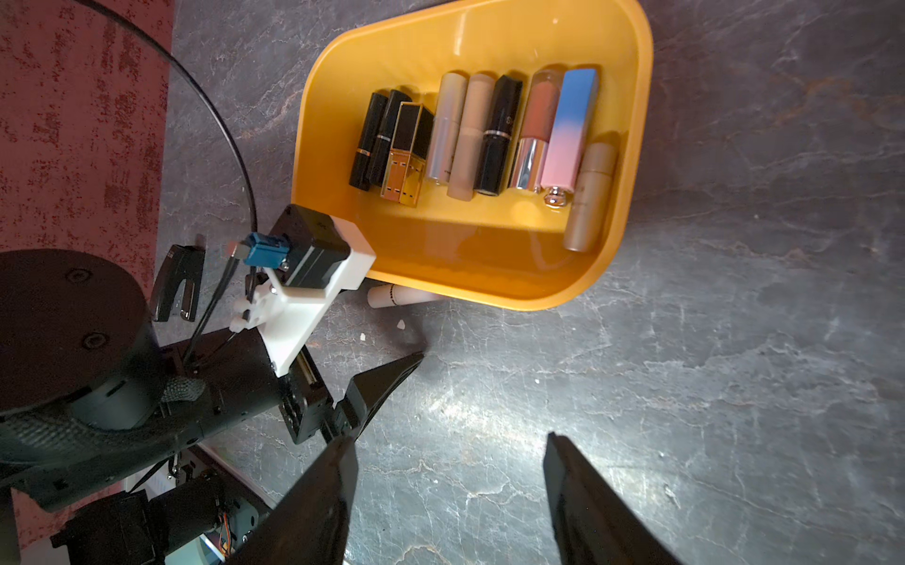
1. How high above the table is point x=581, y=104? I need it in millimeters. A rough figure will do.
It's 21 mm up.
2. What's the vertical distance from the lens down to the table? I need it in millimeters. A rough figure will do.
The camera is at 239 mm.
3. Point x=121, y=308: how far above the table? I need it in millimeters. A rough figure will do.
Its height is 191 mm.
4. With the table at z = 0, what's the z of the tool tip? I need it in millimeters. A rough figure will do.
I'd estimate 155 mm.
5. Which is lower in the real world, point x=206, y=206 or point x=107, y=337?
Point x=206, y=206 is lower.
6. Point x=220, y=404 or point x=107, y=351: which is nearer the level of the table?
Point x=220, y=404 is lower.
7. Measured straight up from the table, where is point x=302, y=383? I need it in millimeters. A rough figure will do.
It's 110 mm up.
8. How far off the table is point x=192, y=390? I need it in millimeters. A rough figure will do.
It's 153 mm up.
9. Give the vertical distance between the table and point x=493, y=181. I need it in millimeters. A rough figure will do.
It's 19 mm up.
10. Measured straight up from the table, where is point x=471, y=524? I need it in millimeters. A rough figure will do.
Its height is 0 mm.
